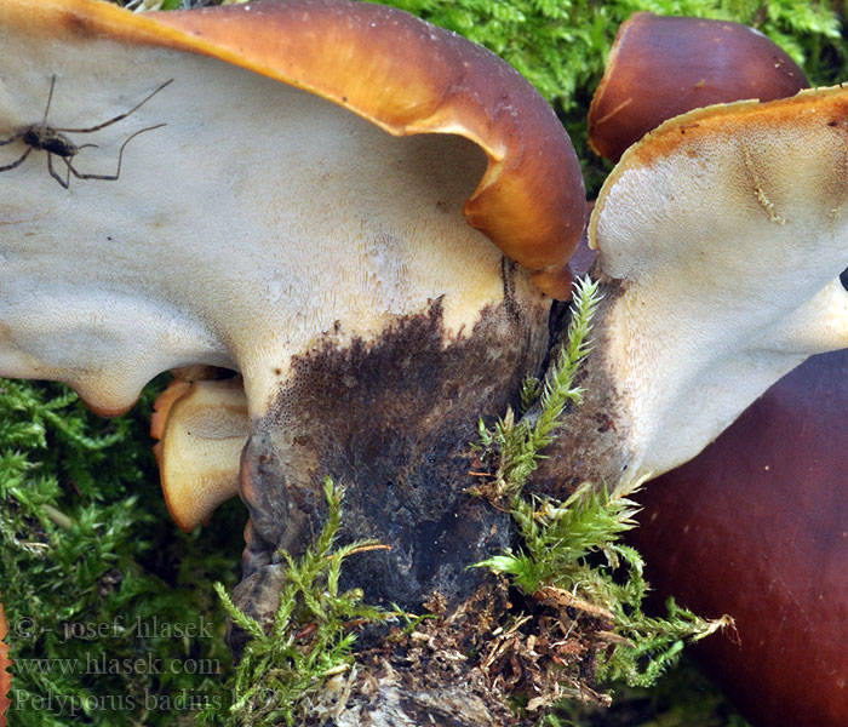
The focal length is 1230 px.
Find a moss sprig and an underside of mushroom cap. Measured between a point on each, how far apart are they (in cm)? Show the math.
Moss sprig: at (301, 630), depth: about 13.6 cm
Underside of mushroom cap: at (199, 446), depth: about 16.3 cm
Difference in the image plane: about 2.5 cm
Depth difference = 16.3 - 13.6 = 2.7 cm
Total distance = sqrt(difference in the image plane^2 + depth difference^2) = sqrt(2.5^2 + 2.7^2) = 3.7 cm
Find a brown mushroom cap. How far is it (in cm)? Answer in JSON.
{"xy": [681, 75], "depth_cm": 15.2}
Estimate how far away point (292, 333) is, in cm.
14.3
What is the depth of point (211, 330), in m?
0.15
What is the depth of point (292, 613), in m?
0.14
